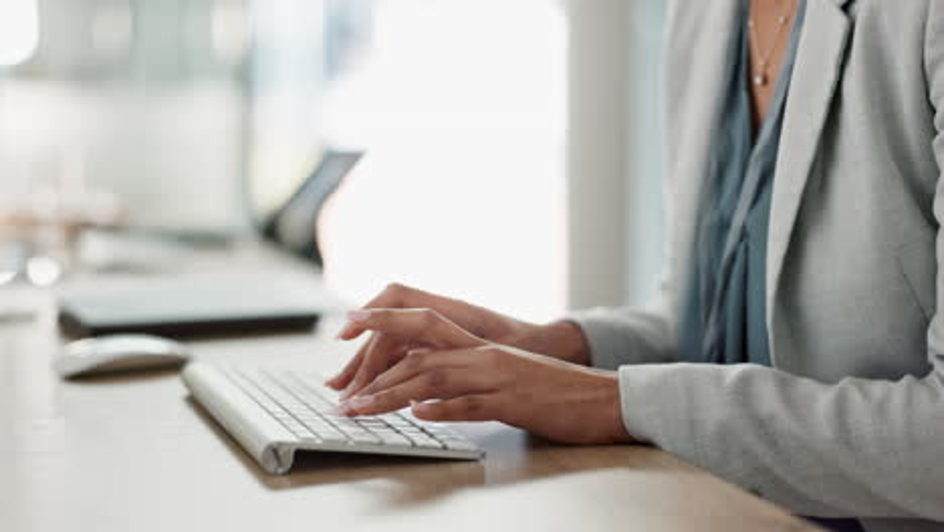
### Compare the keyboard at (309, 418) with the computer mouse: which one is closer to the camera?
It looks like the keyboard is nearer.

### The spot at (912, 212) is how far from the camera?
I'd say 112 centimeters.

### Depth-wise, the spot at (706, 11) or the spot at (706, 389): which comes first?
The closer one is the spot at (706, 389).

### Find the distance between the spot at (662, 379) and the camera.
The depth is 106 centimeters.

